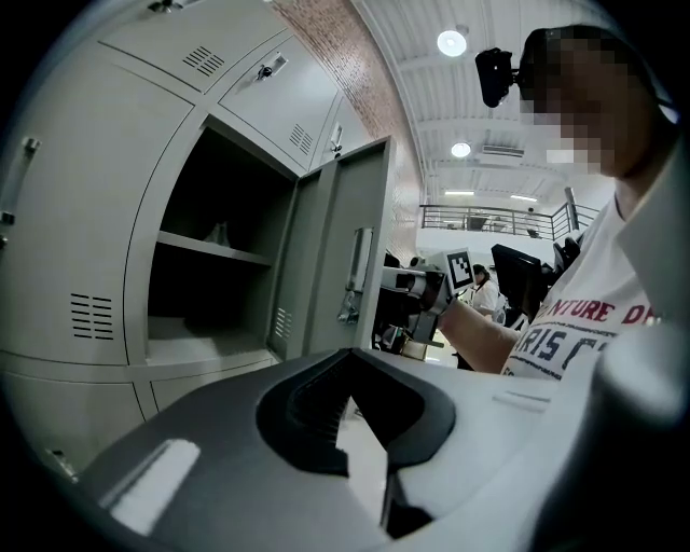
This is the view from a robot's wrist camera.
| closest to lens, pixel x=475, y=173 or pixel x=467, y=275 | pixel x=467, y=275 |
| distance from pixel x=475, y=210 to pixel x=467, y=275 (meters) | 5.96 |
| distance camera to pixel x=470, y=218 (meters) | 4.08 |
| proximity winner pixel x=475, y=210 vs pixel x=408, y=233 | pixel x=408, y=233 |
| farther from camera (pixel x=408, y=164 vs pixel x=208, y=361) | pixel x=408, y=164 |
